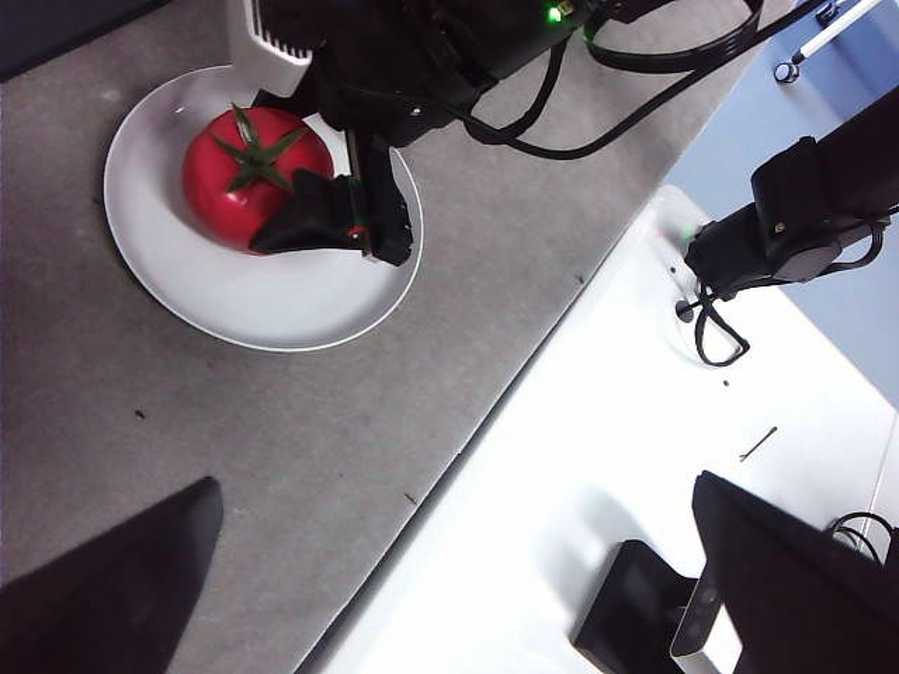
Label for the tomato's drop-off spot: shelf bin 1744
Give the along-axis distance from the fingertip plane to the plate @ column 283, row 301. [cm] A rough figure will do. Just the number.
26

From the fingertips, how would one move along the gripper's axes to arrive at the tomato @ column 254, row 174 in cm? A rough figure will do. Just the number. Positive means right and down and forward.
(-11, -3, 25)

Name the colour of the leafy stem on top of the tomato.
The leafy stem is green.

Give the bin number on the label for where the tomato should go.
The tomato should go to bin 1744.

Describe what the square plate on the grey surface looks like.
The plate is actually round, with a pale, plain surface and a thin rim.

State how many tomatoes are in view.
There is one tomato in view.

